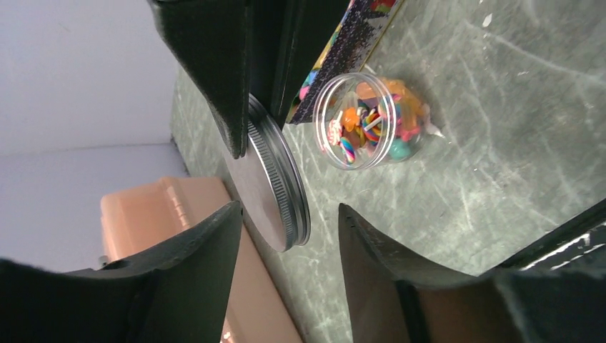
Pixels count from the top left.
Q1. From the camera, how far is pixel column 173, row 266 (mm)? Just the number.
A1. 74

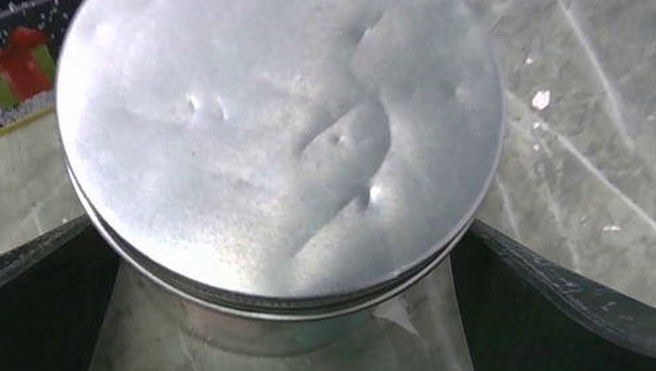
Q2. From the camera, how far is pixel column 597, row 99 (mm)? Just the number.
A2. 195

